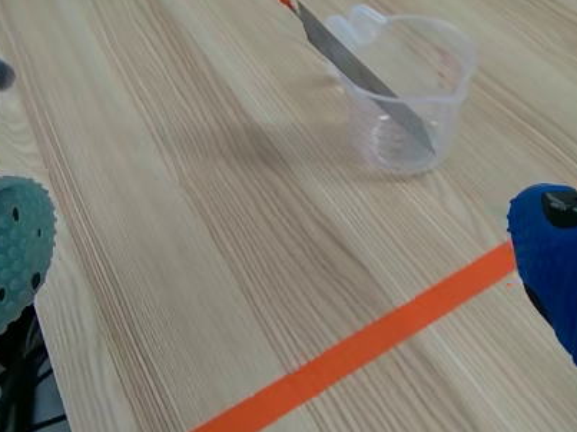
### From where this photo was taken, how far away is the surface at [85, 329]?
About 376 mm

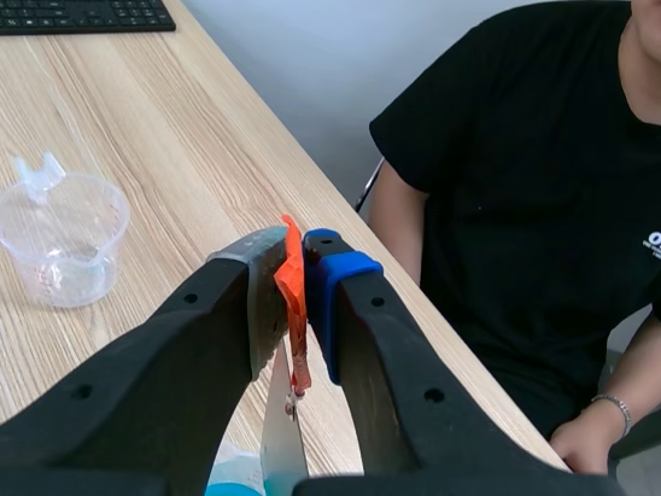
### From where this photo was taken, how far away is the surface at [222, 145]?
About 594 mm

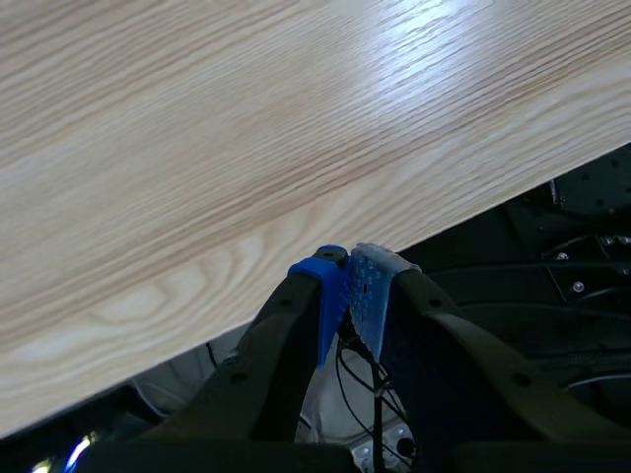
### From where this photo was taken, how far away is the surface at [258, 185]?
About 177 mm

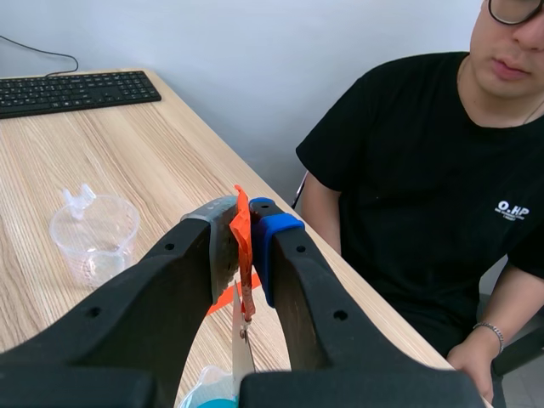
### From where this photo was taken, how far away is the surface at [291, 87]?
About 865 mm

